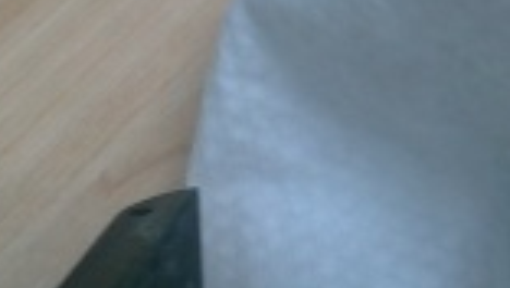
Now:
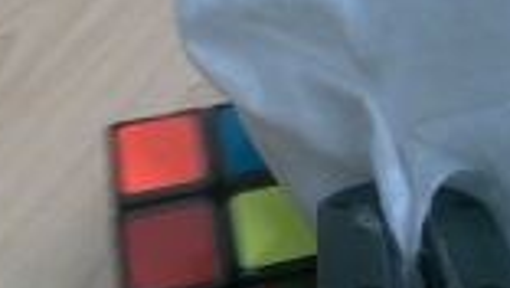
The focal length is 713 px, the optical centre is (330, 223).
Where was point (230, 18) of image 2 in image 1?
moved
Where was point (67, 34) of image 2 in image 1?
out of view
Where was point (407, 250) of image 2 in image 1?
moved
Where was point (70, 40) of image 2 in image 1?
out of view
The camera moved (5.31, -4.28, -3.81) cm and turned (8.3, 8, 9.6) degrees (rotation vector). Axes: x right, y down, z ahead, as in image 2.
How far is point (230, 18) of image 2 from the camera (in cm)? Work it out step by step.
In image 1: it moved, so can't triangulate
Depth ≈ 9.7 cm
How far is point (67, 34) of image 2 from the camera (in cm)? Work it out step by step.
In image 1: out of view, so can't triangulate
Depth ≈ 21.9 cm
